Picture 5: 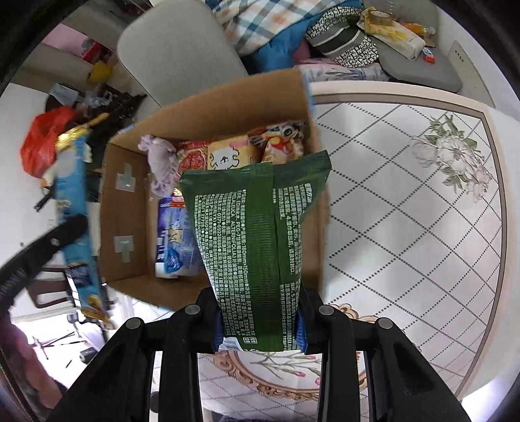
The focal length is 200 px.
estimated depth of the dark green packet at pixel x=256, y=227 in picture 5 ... 84 mm
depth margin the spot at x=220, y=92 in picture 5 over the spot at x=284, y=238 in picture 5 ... 107 mm
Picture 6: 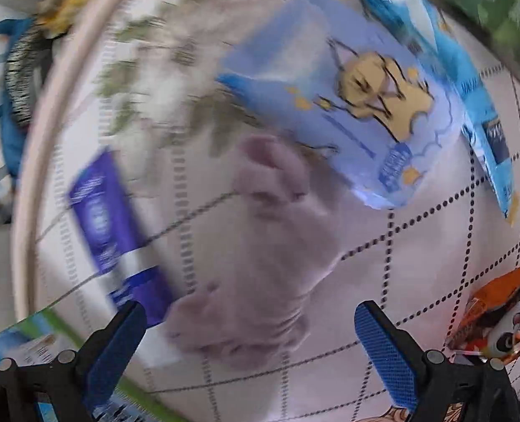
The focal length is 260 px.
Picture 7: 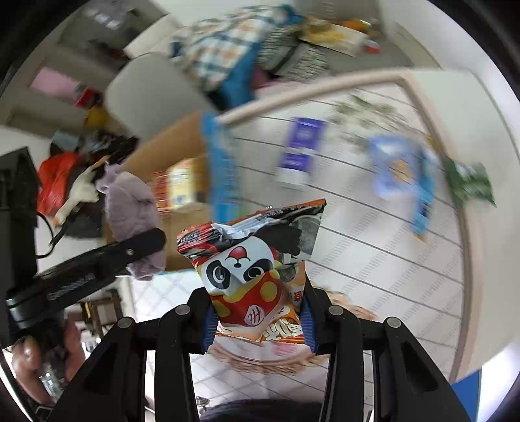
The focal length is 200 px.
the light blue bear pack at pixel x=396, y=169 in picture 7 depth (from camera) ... 234 mm
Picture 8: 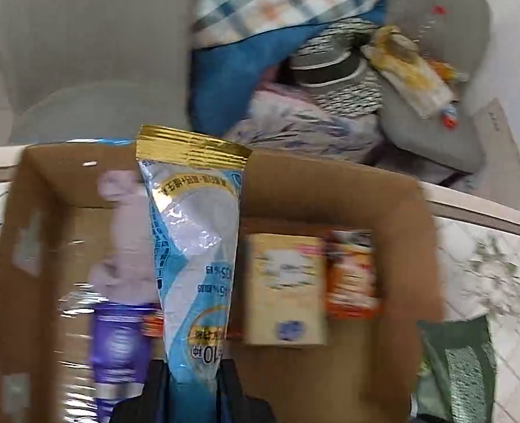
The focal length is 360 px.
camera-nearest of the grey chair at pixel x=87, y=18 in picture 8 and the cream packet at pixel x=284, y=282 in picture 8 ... The cream packet
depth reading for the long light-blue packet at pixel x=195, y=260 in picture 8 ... 105 mm
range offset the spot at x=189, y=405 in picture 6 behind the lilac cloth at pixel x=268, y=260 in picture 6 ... 24 mm
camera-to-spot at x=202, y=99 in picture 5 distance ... 199 mm
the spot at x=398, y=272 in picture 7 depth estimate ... 243 mm
